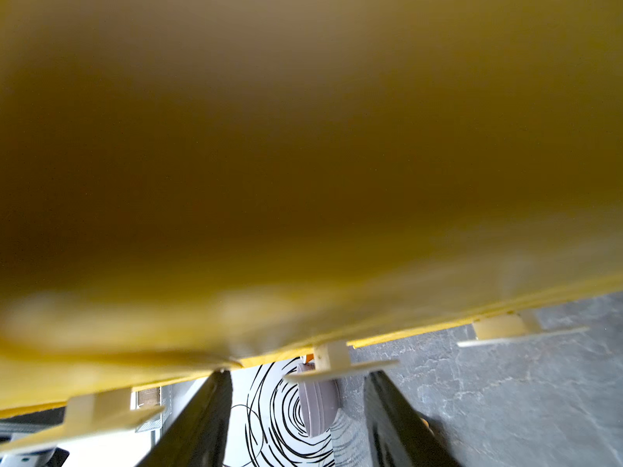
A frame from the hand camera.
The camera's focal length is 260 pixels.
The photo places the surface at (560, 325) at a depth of 12.8 cm.
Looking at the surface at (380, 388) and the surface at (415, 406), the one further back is the surface at (415, 406).
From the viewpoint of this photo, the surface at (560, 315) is 12.8 cm away.
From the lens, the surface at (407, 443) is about 6.4 cm away.
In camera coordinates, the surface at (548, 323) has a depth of 13.3 cm.
